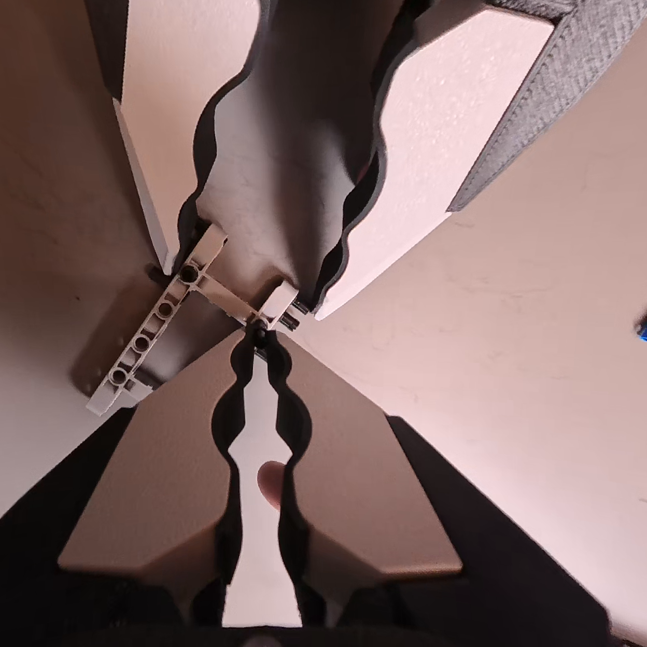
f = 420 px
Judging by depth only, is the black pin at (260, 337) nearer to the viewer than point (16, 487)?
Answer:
Yes.
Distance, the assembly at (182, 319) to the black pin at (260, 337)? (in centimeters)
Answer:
4.3
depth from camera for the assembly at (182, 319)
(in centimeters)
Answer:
16.0
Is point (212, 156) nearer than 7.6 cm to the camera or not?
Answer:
No.
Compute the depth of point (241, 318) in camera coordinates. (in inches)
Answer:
6.2
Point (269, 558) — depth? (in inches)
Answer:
7.3
